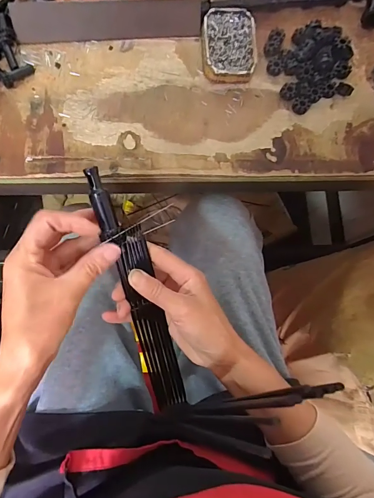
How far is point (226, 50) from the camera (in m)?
0.391
